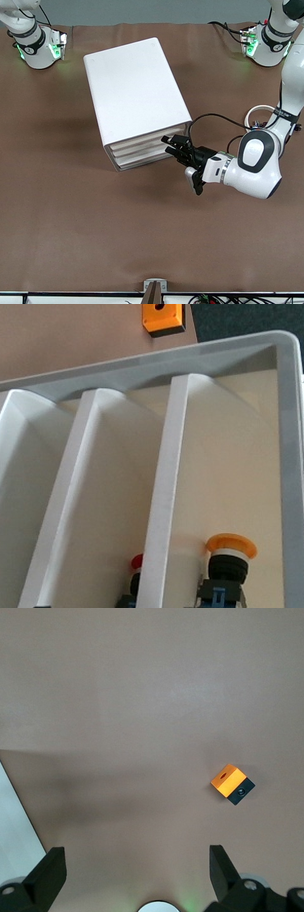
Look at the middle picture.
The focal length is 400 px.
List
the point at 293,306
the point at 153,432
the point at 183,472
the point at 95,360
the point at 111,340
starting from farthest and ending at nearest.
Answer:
1. the point at 293,306
2. the point at 111,340
3. the point at 95,360
4. the point at 153,432
5. the point at 183,472

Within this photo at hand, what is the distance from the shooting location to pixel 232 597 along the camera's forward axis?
0.26 m

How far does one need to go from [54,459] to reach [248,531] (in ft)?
0.56

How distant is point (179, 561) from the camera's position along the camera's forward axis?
0.733 ft

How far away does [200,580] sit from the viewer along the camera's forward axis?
0.28m

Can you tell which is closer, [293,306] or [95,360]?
[95,360]

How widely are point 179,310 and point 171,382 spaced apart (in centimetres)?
60.7

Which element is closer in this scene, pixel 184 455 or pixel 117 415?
pixel 184 455

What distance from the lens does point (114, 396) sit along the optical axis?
284 millimetres

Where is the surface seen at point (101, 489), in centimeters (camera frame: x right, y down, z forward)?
(-3.6, 2.4, 27.8)

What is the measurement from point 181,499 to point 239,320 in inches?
64.18

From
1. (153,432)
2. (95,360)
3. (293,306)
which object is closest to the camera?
(153,432)

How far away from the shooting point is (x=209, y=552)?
0.983ft

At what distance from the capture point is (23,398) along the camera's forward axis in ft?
0.98

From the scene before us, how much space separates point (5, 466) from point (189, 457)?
131mm

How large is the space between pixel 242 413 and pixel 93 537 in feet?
0.43

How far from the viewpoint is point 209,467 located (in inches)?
11.96

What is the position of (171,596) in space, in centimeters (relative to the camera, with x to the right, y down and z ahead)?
(1.0, 7.3, 20.2)

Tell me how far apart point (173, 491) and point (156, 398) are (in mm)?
95

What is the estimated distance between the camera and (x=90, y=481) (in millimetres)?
263

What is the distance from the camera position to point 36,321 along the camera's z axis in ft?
1.61

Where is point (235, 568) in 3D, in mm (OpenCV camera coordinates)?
(60, 80, 280)
